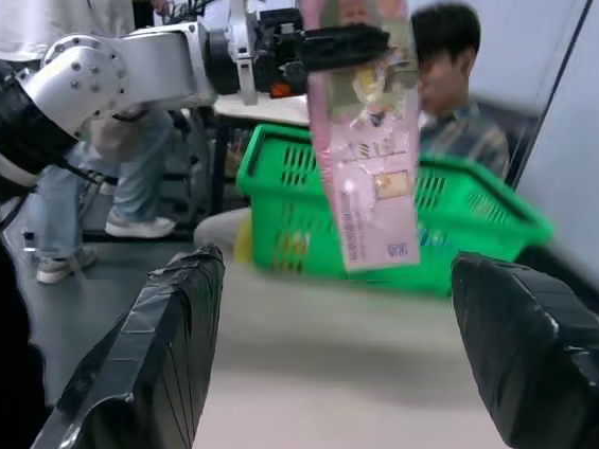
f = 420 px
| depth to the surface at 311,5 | 30 centimetres |
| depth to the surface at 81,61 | 29 centimetres |
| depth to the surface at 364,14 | 30 centimetres |
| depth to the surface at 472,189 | 75 centimetres |
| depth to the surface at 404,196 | 31 centimetres |
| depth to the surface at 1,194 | 32 centimetres |
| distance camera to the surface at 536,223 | 54 centimetres |
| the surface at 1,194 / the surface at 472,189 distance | 69 centimetres |
